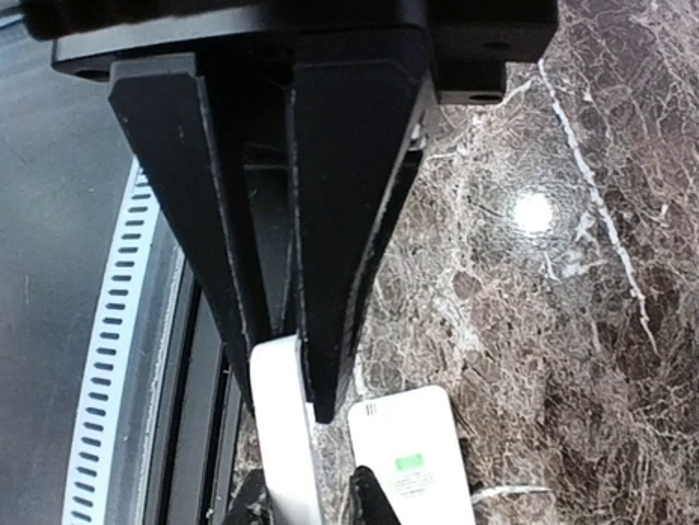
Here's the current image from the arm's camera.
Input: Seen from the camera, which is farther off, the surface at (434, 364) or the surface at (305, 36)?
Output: surface at (434, 364)
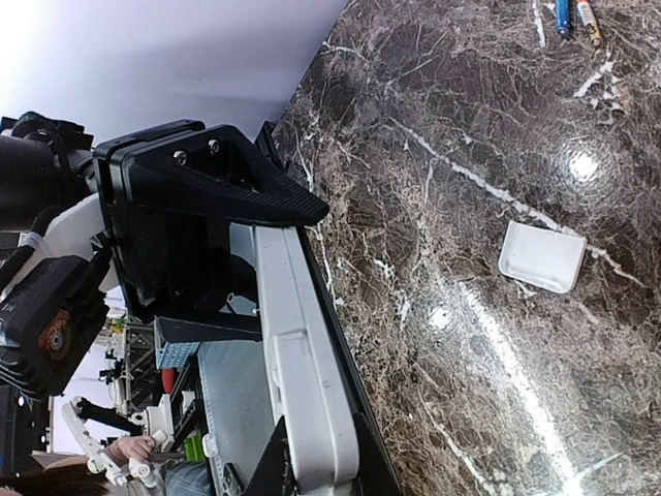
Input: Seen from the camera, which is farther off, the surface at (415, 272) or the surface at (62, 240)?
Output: surface at (415, 272)
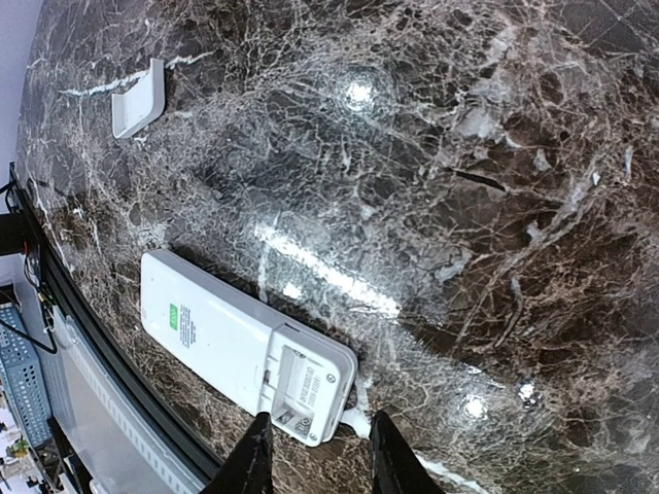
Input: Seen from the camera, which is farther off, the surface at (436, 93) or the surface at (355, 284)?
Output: surface at (355, 284)
